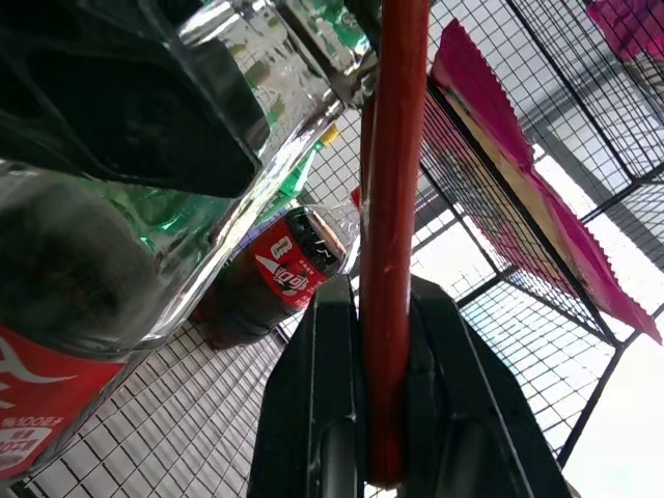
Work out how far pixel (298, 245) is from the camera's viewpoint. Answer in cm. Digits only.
25.5

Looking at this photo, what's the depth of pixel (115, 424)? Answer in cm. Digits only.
18.4

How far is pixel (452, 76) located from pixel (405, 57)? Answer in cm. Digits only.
11.8

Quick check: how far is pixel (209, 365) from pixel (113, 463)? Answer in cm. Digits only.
10.2

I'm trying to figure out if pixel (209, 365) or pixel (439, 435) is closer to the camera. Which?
pixel (439, 435)

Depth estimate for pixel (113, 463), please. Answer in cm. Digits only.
17.1

